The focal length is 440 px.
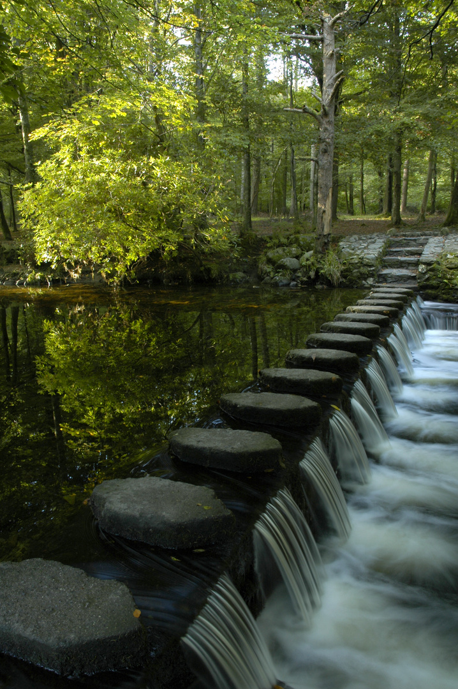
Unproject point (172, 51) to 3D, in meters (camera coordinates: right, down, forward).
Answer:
(-1.76, -9.13, 13.62)

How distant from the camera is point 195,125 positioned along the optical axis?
12.2 m

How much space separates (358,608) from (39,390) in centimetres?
350

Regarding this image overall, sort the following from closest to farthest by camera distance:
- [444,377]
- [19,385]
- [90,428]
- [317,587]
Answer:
[317,587], [90,428], [19,385], [444,377]

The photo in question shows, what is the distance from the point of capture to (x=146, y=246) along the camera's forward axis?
11.8 meters

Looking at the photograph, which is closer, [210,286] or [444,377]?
[444,377]

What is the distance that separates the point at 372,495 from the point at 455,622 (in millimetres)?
1176

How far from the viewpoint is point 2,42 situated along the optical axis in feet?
11.6

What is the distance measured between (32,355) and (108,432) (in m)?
3.04

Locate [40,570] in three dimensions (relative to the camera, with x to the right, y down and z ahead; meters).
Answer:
(-0.71, 0.85, 1.63)

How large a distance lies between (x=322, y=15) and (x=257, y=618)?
13931mm

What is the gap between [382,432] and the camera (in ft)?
14.1

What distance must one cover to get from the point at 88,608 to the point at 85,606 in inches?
0.6

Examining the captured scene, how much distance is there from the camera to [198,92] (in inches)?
556

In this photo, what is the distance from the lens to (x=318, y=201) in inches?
508

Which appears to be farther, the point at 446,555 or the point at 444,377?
the point at 444,377

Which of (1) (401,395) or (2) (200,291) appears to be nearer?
(1) (401,395)

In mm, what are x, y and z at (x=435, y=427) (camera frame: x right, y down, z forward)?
(2171, 873, 4574)

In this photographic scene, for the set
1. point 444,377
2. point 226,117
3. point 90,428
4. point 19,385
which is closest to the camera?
point 90,428

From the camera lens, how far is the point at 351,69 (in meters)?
16.0

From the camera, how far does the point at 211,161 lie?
13516 millimetres

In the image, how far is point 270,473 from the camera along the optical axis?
2.52 metres

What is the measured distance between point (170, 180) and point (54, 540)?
10925 millimetres
